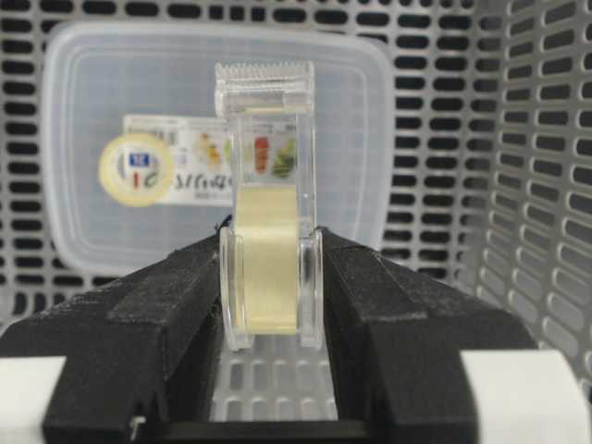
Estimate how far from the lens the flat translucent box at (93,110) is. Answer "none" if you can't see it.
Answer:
around 34.8 cm
